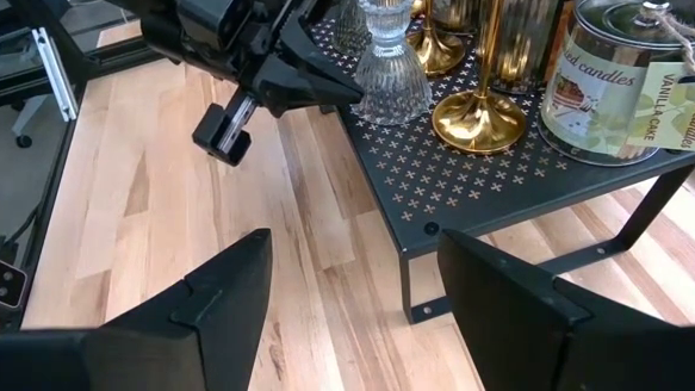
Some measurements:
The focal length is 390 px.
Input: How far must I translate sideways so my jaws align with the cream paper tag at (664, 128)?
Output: right 17.2 centimetres
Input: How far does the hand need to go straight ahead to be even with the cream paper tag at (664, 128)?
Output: 10.7 centimetres
